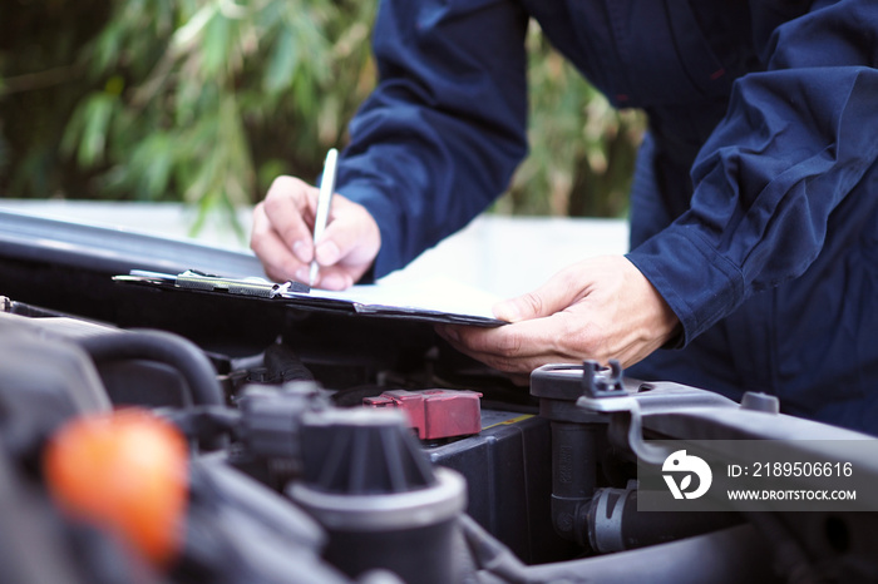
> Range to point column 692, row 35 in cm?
105.7
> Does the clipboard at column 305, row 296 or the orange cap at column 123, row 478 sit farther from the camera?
clipboard
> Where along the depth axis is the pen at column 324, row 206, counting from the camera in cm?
104.0
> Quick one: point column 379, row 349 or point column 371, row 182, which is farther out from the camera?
point column 371, row 182
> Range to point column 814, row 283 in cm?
104.6
